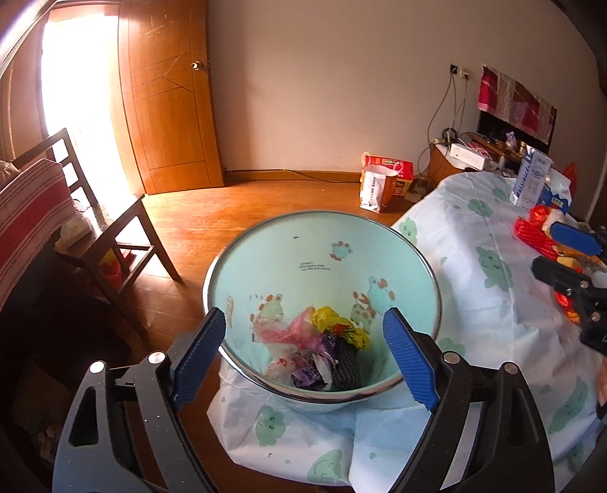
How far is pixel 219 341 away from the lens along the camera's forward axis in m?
0.097

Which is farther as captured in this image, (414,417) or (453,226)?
(453,226)

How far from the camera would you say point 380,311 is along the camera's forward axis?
12.22 inches

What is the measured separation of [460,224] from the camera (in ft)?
0.828

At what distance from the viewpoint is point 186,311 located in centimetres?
87.3

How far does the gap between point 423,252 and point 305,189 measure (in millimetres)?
1417

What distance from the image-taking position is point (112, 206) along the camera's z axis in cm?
70.9

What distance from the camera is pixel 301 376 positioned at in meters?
0.275

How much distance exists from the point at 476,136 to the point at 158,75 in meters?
2.351

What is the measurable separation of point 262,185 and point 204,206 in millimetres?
463

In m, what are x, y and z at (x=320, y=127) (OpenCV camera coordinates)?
(0.116, -0.854, 1.495)

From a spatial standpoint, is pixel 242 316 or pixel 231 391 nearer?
pixel 242 316

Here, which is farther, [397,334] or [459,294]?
[459,294]

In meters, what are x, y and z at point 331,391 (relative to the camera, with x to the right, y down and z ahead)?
(0.036, 0.188, 0.269)

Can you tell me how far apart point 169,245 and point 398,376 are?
1360 mm

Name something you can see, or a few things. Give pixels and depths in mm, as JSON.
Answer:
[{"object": "bin", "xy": [322, 242], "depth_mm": 316}]

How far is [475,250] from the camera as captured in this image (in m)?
0.214

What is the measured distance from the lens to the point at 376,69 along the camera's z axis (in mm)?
1163
